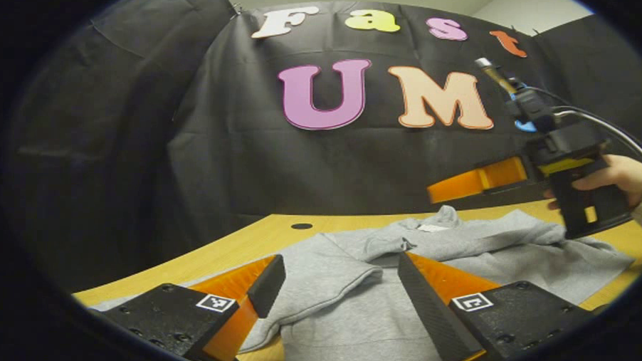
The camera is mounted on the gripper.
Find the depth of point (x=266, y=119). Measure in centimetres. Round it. I'd estimate 69 centimetres.
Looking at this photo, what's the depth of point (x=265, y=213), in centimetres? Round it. 71 centimetres.
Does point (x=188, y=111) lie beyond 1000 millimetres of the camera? No.
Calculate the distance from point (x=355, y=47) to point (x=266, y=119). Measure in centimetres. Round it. Around 42 centimetres, point to point.
